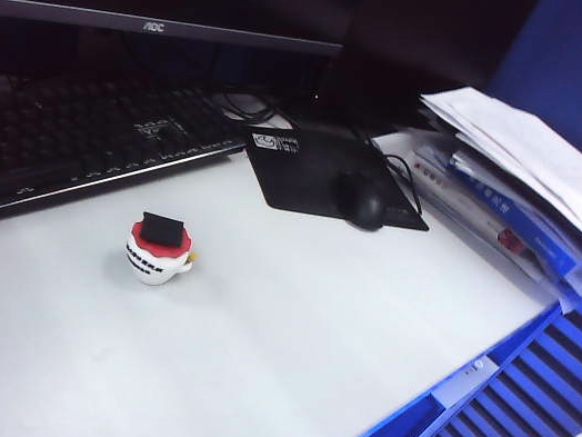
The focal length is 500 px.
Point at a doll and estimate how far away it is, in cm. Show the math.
Pixel: (158, 249)
Opposite edges: (143, 216), (173, 277)
Apparent size = sqrt((173 - 143)**2 + (277 - 216)**2) = 68 px
Real size ~ 5.7 cm
Depth = focal length * real size / apparent size = 500 * 5.7 / 68 = 41.9 cm
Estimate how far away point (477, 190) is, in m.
0.729
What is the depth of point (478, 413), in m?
1.091
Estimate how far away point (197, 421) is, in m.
0.364
